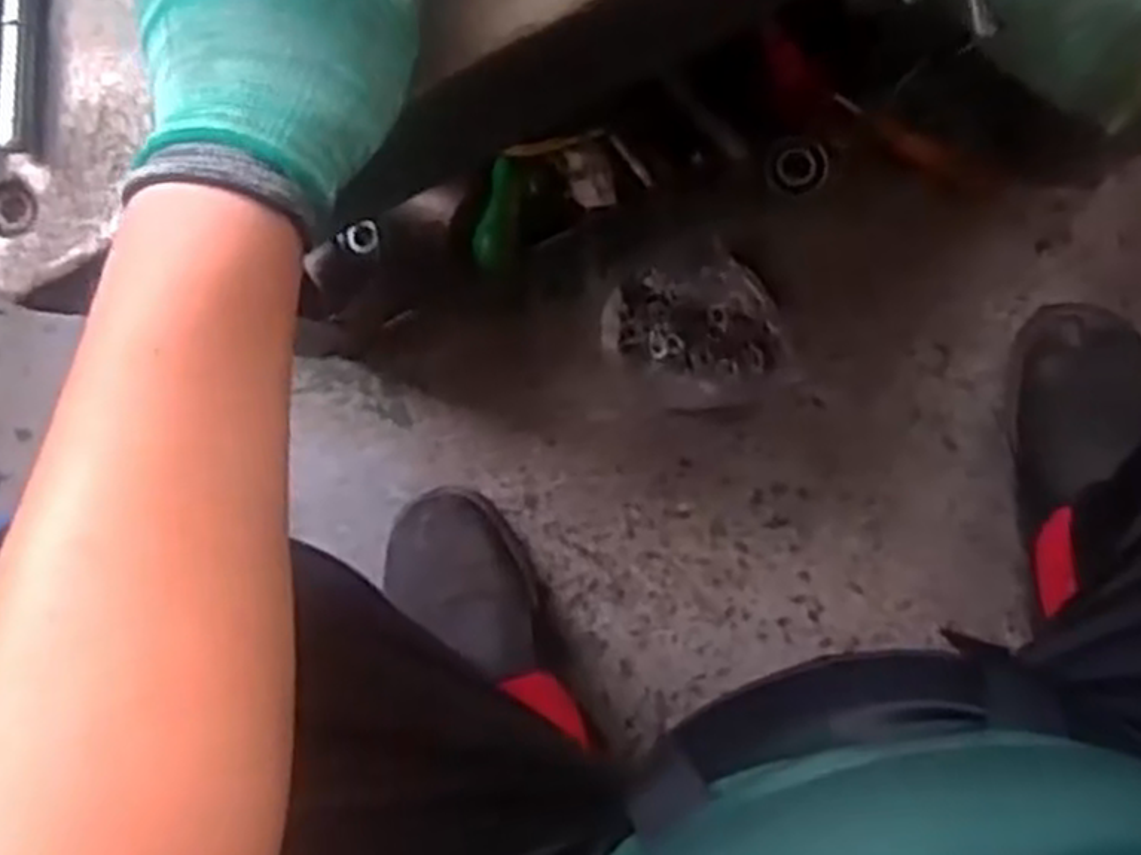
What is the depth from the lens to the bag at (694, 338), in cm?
82.0
